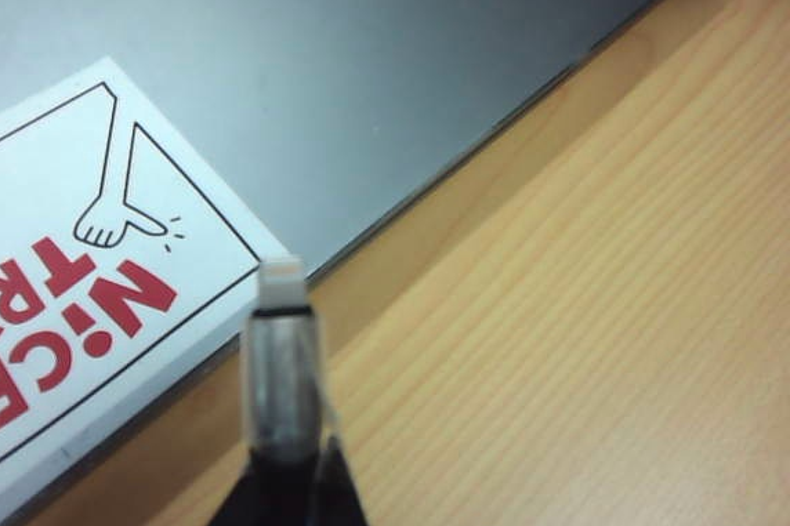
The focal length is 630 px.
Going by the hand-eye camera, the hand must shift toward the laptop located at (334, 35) up.
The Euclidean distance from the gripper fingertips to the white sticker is 9.9 centimetres.
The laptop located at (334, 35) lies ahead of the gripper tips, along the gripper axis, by 14.8 centimetres.
